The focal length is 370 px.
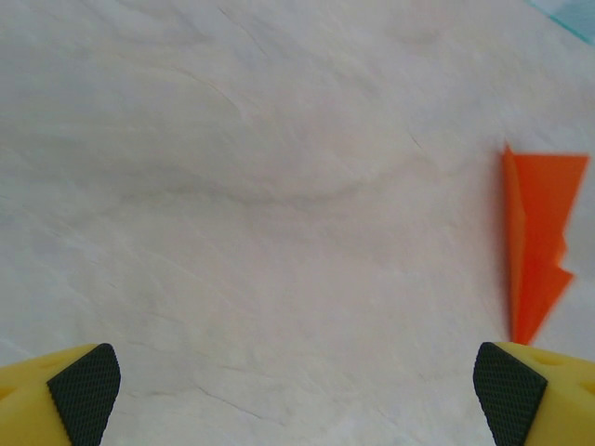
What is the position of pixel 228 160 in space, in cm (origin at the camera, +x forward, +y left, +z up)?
(24.8, 4.3, 4.3)

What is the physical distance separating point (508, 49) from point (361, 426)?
1.392ft

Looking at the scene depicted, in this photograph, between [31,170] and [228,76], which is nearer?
[31,170]

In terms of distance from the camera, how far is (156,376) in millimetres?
203

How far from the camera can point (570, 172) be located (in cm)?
30.7

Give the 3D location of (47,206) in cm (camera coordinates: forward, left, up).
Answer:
(20.0, 13.5, 1.0)

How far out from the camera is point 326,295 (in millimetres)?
255

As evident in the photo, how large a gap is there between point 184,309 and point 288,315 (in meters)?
0.067

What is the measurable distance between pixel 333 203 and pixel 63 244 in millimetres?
175

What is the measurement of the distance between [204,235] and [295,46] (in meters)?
0.172

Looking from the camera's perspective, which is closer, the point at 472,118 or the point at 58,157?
the point at 58,157

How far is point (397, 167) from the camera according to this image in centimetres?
30.6

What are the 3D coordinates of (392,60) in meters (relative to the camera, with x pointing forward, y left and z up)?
(0.333, -0.092, 0.150)

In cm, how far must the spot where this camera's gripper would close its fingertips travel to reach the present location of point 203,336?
13.9

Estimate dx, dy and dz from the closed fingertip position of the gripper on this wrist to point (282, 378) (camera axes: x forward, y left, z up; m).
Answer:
(0.137, 0.007, -0.062)

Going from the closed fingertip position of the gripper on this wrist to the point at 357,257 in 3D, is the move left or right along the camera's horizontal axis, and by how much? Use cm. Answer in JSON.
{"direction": "right", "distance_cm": 4.8}

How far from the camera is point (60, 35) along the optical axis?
0.730ft

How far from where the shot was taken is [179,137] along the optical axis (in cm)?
23.8

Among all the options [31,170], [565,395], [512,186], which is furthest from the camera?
[512,186]

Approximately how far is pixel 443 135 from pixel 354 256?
158 millimetres

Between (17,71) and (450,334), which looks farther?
(450,334)

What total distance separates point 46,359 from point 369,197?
24.3 centimetres

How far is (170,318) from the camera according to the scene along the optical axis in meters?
0.212

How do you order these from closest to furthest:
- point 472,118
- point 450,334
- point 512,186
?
1. point 450,334
2. point 512,186
3. point 472,118

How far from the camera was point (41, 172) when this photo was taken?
20.2cm

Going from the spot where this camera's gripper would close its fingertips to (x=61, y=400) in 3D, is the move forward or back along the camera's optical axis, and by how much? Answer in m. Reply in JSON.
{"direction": "back", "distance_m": 0.020}

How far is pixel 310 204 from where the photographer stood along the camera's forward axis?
26.6 cm
